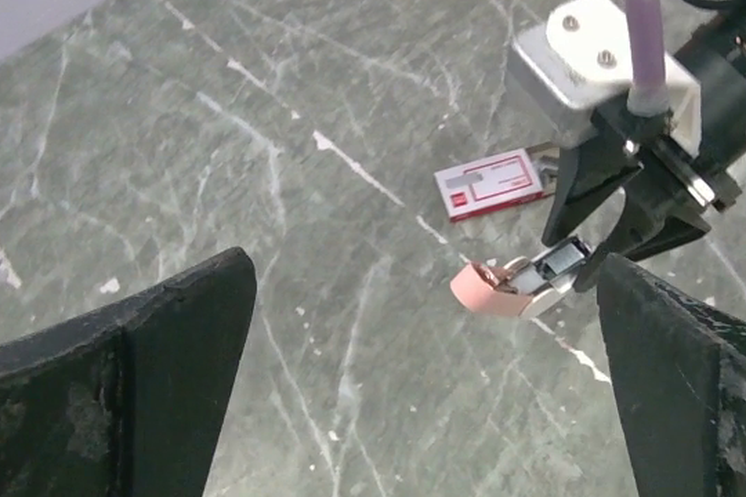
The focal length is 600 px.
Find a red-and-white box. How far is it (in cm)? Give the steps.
Location: (495, 182)
Endpoints: (443, 197), (543, 169)
Span in pixels = sqrt((543 - 443)**2 + (197 - 169)**2) = 104 px
Physical span ~ 7.6 cm
Depth = focal length * physical span / span in pixels = 600 * 7.6 / 104 = 43.8 cm
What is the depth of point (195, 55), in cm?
51.5
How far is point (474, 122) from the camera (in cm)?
46.4
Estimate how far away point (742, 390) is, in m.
0.08
